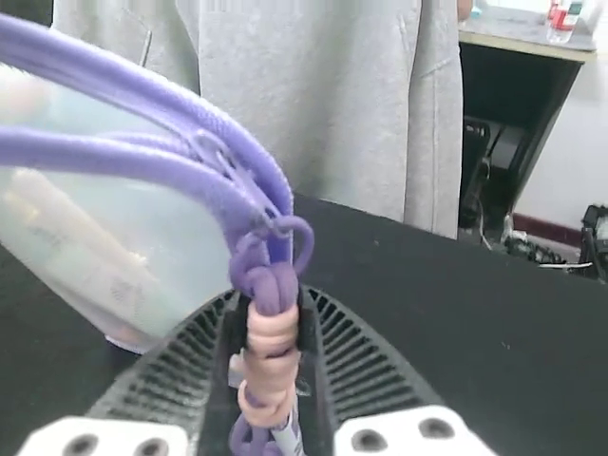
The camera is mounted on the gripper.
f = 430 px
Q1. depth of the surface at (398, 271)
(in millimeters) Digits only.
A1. 331

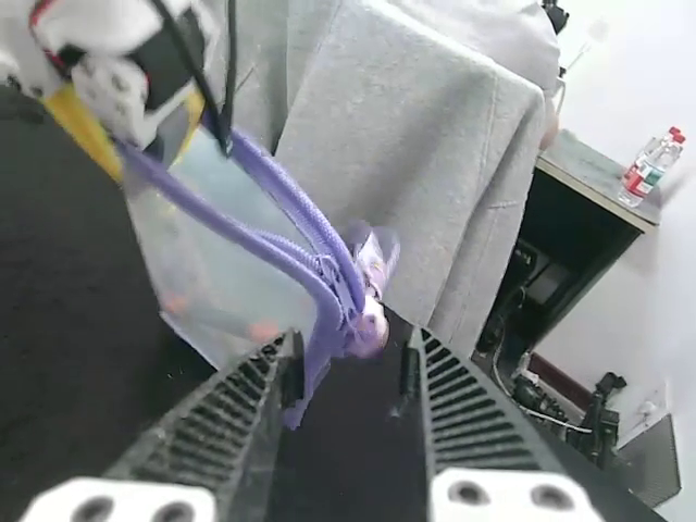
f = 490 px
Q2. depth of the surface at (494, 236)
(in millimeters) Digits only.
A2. 596

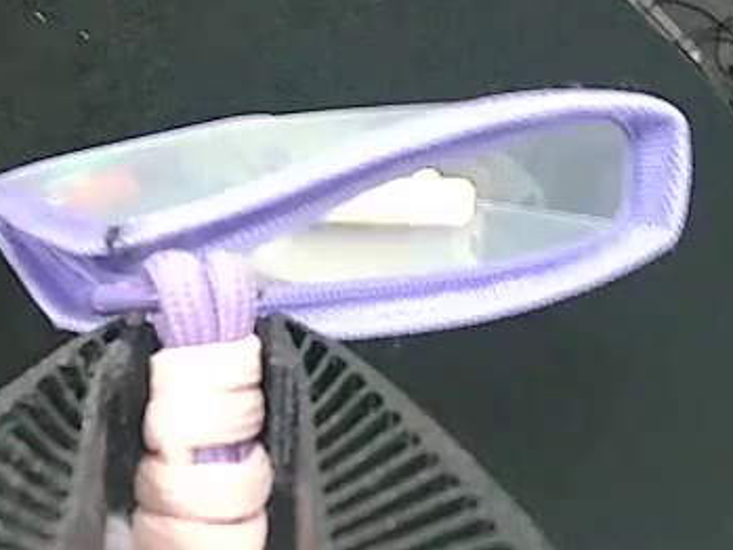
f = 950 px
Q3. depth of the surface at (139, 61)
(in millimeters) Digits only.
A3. 368

